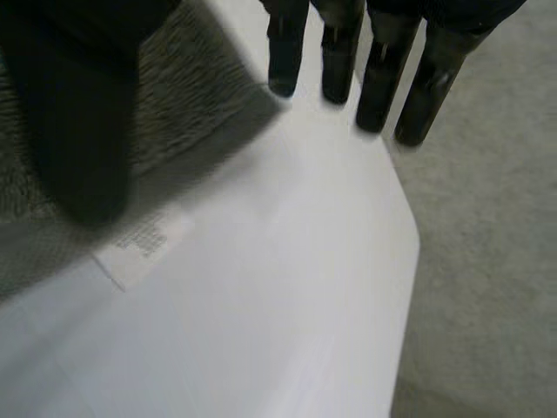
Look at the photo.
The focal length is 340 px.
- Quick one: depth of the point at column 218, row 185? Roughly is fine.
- Estimated at 21 centimetres.
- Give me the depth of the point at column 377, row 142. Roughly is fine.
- 53 centimetres, roughly.
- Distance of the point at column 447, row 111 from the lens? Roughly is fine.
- I'd say 52 centimetres.
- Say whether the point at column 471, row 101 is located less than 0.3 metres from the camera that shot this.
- no
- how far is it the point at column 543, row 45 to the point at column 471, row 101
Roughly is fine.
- I'd say 10 centimetres.
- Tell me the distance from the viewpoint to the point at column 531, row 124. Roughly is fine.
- Close to 48 centimetres.
